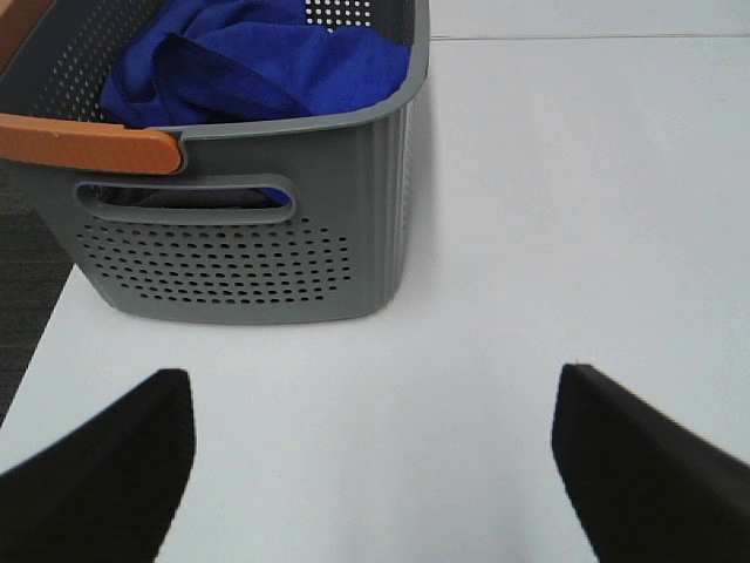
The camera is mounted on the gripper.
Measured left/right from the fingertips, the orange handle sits 14 cm left.
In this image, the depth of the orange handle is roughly 28 cm.
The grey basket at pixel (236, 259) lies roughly 26 cm from the fingertips.
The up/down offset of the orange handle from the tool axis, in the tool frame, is 2 cm up.
